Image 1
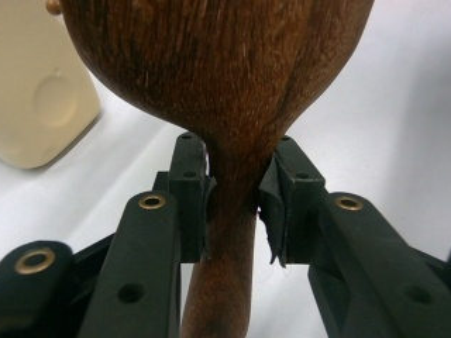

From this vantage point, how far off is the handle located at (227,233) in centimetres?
9.3cm.
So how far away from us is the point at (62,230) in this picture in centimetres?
18.4cm.
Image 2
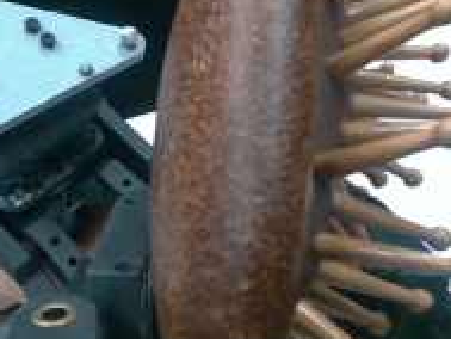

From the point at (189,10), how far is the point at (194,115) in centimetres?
1.4cm.
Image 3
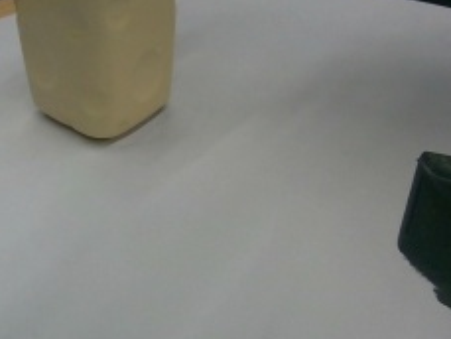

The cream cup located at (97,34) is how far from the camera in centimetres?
22.9cm.
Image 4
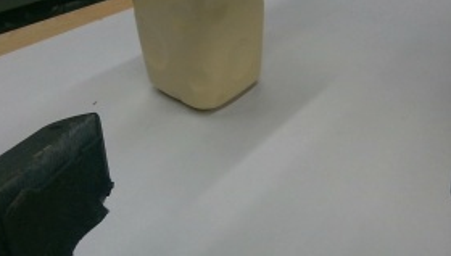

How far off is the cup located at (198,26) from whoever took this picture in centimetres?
24.2cm.
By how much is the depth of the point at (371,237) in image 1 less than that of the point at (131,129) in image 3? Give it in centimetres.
23.5cm.
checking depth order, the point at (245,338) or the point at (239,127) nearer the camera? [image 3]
The point at (245,338).
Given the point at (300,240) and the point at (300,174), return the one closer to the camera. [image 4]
The point at (300,240).
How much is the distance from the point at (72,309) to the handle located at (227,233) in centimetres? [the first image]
4.6cm.
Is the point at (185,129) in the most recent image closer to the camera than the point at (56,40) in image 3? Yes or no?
No.
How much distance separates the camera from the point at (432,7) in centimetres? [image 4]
46.8cm.
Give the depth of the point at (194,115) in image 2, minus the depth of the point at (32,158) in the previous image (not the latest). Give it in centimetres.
-19.9cm.
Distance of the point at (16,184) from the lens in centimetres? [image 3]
24.3cm.
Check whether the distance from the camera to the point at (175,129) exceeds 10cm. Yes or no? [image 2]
No.
